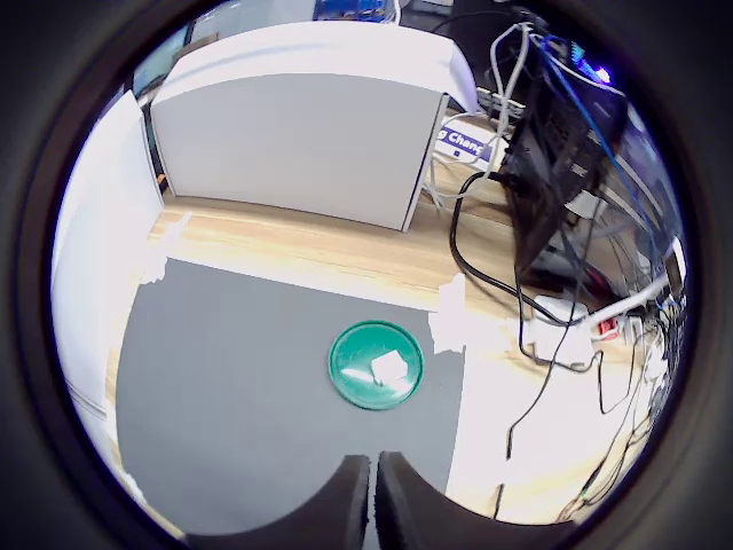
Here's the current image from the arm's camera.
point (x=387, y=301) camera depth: 327 millimetres.
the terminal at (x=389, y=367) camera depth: 289 millimetres.
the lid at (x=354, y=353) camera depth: 293 millimetres.
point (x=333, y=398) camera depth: 272 millimetres.
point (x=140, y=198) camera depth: 289 millimetres.
